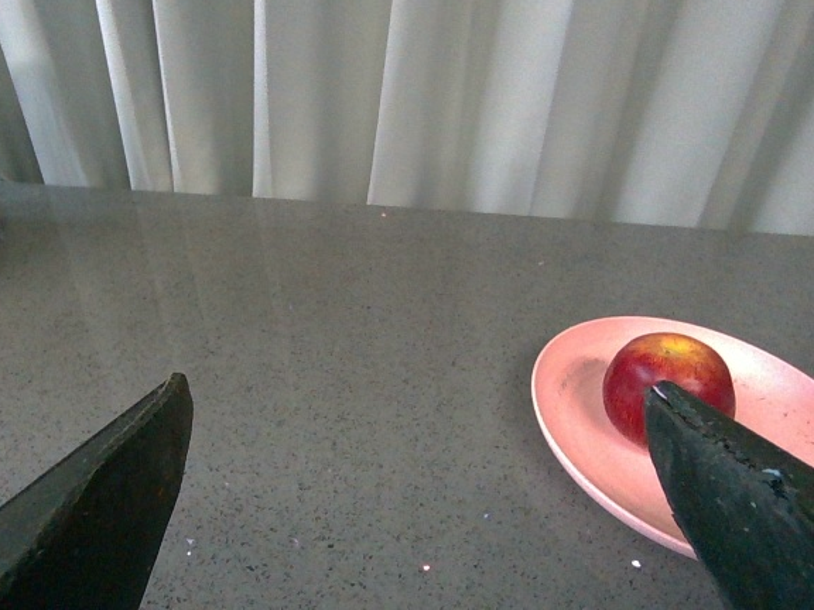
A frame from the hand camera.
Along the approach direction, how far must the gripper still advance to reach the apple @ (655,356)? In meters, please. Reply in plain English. The approach-axis offset between the TCP and the apple @ (655,356) is 0.219 meters.
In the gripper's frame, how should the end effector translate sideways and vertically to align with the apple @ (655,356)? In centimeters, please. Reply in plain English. To line the gripper up with the apple @ (655,356) in its own frame, it should move 18.7 centimeters right and 16.1 centimeters down.
